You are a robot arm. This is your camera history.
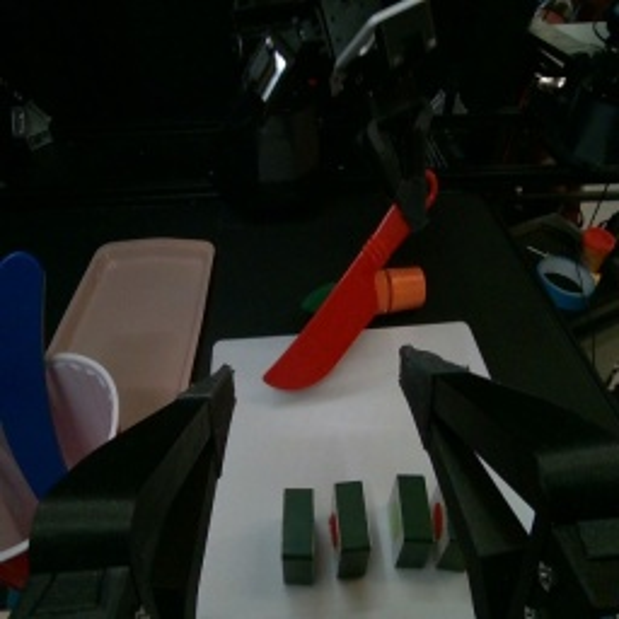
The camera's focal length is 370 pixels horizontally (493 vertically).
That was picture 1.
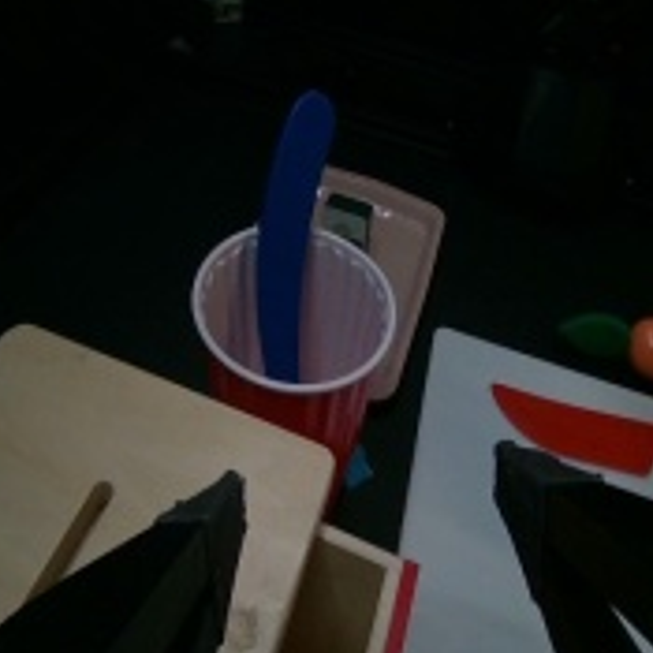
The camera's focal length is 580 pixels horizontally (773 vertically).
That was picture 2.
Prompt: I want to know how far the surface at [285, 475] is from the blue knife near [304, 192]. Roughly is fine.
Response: roughly 13cm

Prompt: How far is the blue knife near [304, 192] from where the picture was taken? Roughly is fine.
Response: I'd estimate 30cm.

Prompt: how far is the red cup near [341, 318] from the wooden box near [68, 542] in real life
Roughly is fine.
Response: About 17cm apart.

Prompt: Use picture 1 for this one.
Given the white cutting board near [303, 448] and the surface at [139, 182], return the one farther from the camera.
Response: The surface at [139, 182] lies farther out.

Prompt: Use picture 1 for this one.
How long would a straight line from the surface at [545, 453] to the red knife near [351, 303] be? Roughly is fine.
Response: Approximately 26cm.

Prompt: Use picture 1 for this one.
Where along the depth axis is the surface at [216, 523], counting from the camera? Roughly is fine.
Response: That's 27cm.

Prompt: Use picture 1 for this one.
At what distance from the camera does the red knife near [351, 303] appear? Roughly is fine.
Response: About 33cm from the camera.

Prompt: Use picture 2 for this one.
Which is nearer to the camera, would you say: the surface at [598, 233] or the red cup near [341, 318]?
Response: The red cup near [341, 318] is the nearer one.

